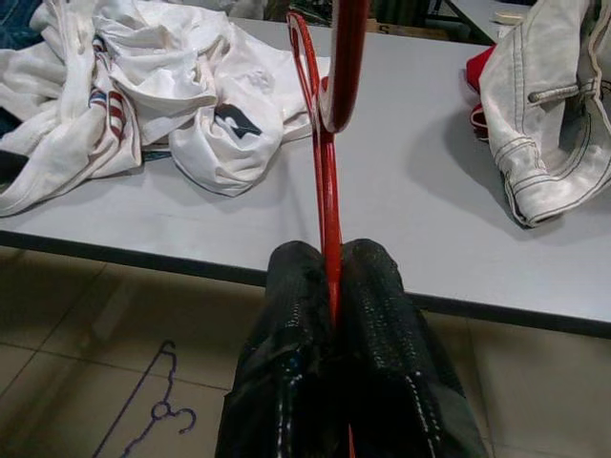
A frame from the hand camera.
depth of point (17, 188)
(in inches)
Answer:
10.8 inches.
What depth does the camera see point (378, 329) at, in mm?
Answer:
63 millimetres.
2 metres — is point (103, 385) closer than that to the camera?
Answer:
Yes.
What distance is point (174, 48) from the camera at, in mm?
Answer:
358 millimetres.
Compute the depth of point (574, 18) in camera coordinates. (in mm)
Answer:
320 millimetres.
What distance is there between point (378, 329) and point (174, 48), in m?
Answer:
0.372 metres.
